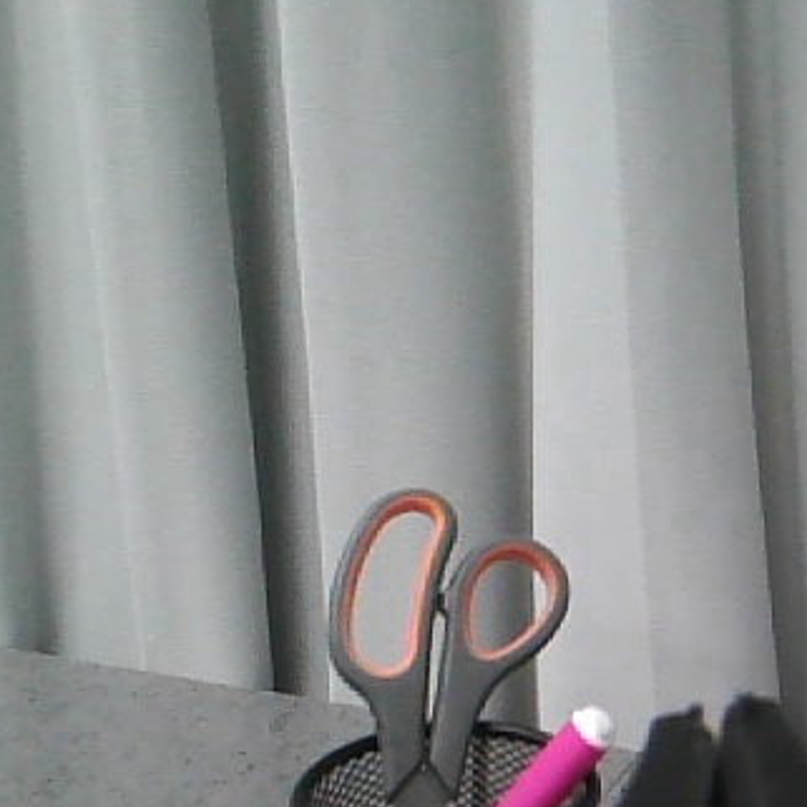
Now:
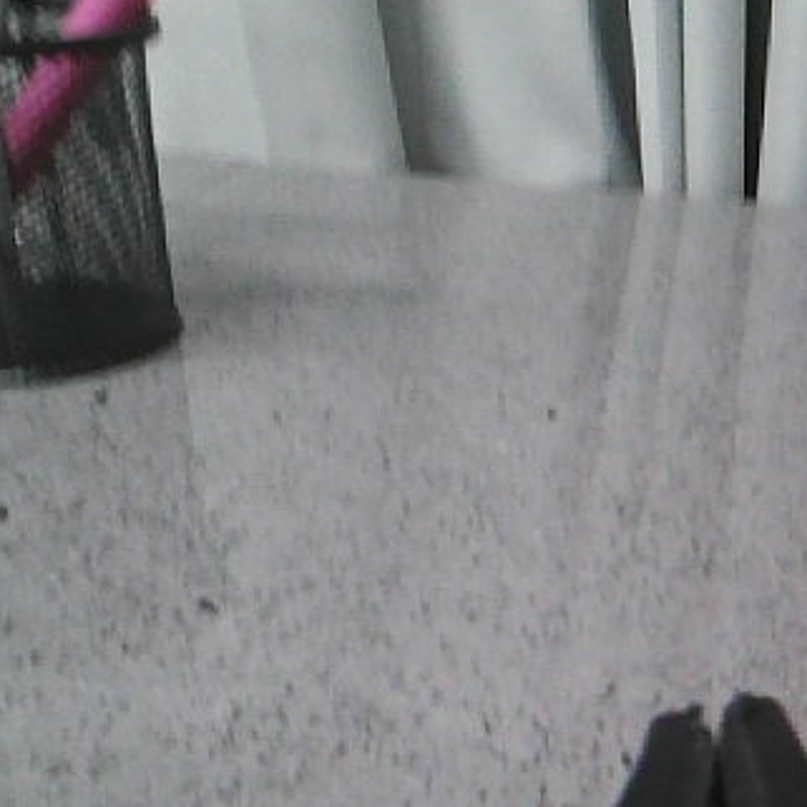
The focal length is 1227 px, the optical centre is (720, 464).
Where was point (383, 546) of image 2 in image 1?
out of view
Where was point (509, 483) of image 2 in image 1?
out of view
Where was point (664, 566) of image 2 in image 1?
out of view
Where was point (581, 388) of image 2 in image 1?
out of view
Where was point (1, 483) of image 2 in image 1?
out of view
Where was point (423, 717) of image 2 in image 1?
out of view
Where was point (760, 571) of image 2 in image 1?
out of view
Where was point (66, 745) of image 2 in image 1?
out of view
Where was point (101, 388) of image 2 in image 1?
out of view
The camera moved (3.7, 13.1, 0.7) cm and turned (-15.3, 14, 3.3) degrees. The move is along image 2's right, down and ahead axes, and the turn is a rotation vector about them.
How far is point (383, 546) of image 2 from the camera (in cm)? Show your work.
Same point in image 1: out of view, so can't triangulate
Depth ≈ 28.7 cm
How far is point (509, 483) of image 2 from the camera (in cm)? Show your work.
Same point in image 1: out of view, so can't triangulate
Depth ≈ 32.0 cm
